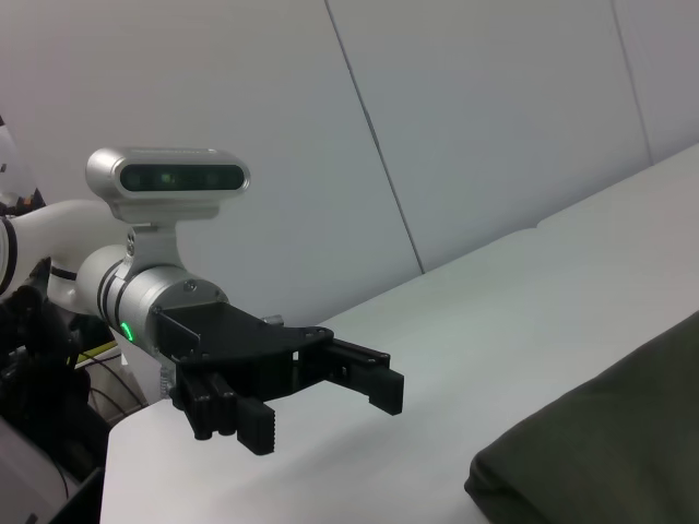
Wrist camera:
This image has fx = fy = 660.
Query: So how far away from us is the spot at (161, 75) in this picture, in centimeters? Answer in JSON.
Result: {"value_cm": 78.8}
Query: The spot at (641, 299) vs the spot at (427, 201), which is nearer the lens? Answer in JSON.
Result: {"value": "spot at (641, 299)"}
Query: What's the depth of the spot at (571, 207) in this frame, in centimeters? Answer in JSON.
Result: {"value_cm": 91.8}
Query: Tell me the distance from the camera to the spot at (238, 102). Report lengths in centimeters. Answer in JSON.
Result: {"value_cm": 81.7}
Query: Distance of the spot at (312, 62) from camera < 200 centimetres? Answer in JSON.
Result: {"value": true}
Query: How far would I have to move to get from the spot at (161, 75) to the spot at (506, 38) in a straight line, in centimeters? Answer in JSON.
Result: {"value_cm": 44.9}
Query: i need the depth for the spot at (506, 38)
Report lengths in centimeters. Answer in JSON.
Result: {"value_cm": 88.8}
Query: What's the as-the-crow-flies distance from the spot at (641, 299) to the spot at (427, 201), in centimeters? Answer in JSON.
Result: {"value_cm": 37.5}
